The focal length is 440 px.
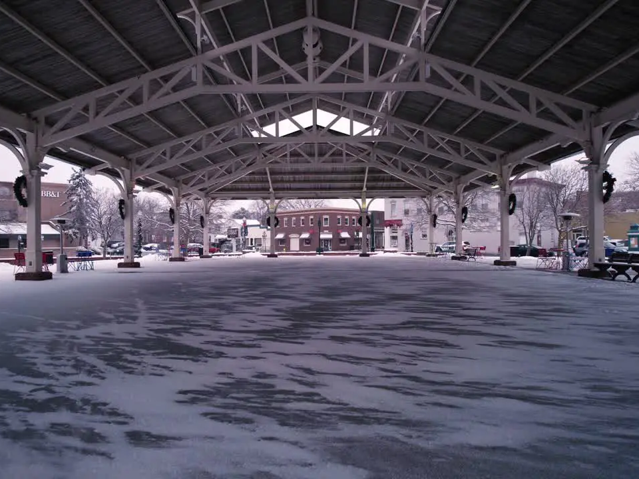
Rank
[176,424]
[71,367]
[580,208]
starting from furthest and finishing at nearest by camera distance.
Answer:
[580,208] → [71,367] → [176,424]

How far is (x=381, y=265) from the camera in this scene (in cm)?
2367

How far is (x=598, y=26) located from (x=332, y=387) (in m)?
10.3

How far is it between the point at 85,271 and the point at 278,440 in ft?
64.9

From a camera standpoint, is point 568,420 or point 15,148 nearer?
point 568,420

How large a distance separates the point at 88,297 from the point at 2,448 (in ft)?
26.9

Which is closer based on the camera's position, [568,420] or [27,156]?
[568,420]

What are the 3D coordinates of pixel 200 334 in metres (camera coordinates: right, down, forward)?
(-1.61, 1.28, 5.95)

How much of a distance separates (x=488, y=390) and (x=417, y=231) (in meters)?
50.2

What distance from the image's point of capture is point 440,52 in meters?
13.2

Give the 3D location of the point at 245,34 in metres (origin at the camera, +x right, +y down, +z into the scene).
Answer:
(-2.45, -6.76, 14.63)

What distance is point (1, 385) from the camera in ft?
12.6

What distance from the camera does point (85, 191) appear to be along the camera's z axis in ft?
141

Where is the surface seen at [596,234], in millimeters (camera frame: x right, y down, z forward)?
(8739, -157, 14065)

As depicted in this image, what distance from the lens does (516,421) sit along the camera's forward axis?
3026mm

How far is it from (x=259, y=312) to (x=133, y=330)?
2.24m

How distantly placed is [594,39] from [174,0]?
10.1 metres

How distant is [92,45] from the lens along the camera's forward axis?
11.4m

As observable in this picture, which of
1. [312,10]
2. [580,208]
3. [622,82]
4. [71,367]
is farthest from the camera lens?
[580,208]

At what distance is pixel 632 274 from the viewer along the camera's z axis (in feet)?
50.7

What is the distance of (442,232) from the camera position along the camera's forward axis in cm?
5668

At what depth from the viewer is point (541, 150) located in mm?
17502

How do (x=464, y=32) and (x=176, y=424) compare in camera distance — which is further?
(x=464, y=32)
